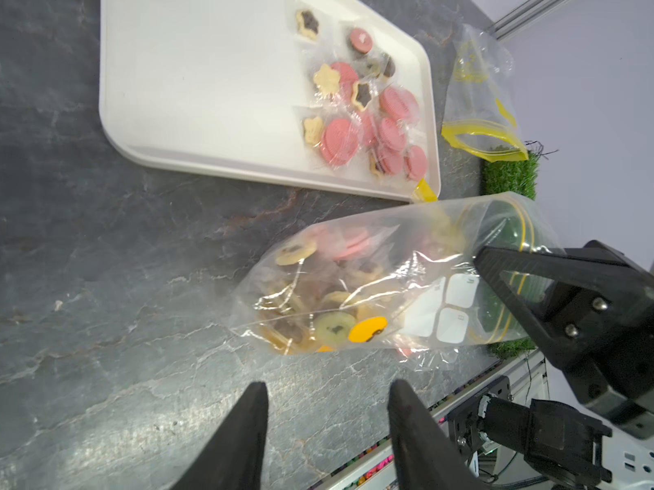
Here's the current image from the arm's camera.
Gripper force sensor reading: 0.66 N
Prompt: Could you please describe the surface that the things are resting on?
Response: They are on a dark grey surface with a veined, stone-like pattern.

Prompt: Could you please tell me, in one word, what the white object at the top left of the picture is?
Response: Tray

Prompt: Estimate depth: the cookies at column 346, row 250. Round it.
Response: 7 inches

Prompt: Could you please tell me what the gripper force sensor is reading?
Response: 0.66 N

Prompt: Could you check which is nearer to the camera, the point at column 53, row 253 or the point at column 594, row 456?
Response: the point at column 53, row 253

Prompt: Depth of the point at column 96, row 233 from the viewer? Round it.
Response: 7 inches

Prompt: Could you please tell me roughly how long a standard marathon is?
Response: About 42.2 kilometres

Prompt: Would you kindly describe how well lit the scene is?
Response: Brightly and fairly evenly lit

